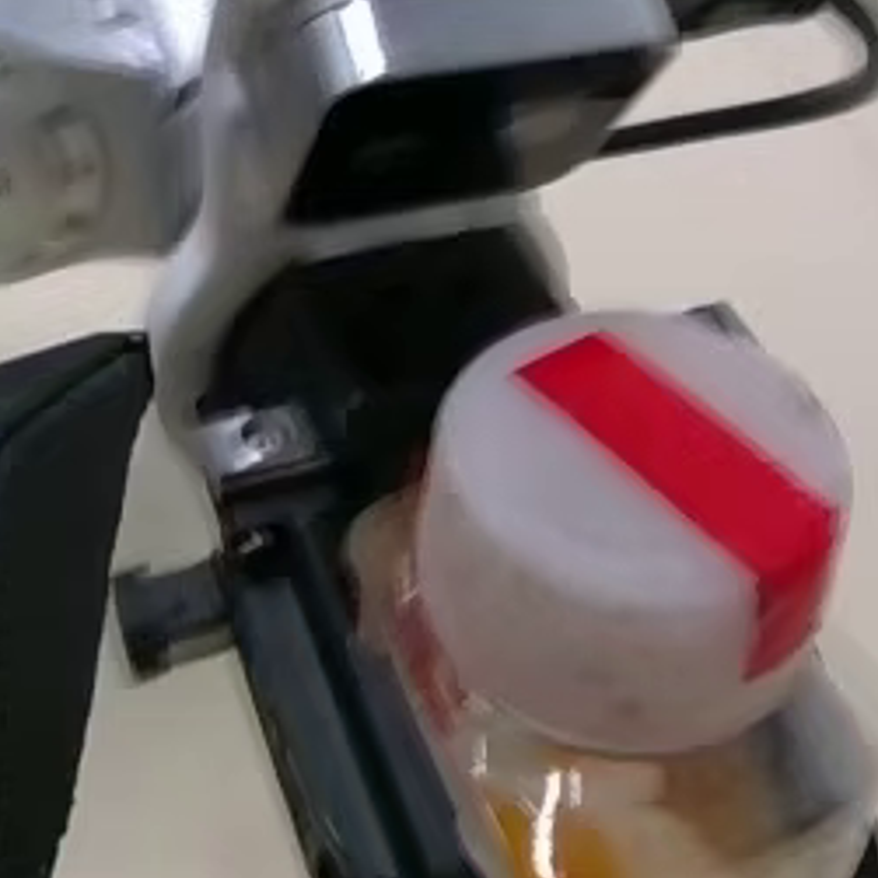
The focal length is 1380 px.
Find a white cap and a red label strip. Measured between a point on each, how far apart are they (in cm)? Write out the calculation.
White cap: pixel (641, 487), depth ≈ 12.5 cm
Red label strip: pixel (781, 529), depth ≈ 12.1 cm
Offset across the image ≈ 1.2 cm
Depth offset = 12.5 − 12.1 = 0.4 cm
Distance = √(offset across the image² + depth offset²) = √(1.2² + 0.4²) = 1.3 cm
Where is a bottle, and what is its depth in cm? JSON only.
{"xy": [592, 592], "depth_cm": 11.9}
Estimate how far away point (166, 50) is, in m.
0.234
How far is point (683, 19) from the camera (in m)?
0.180
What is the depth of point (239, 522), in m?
0.174
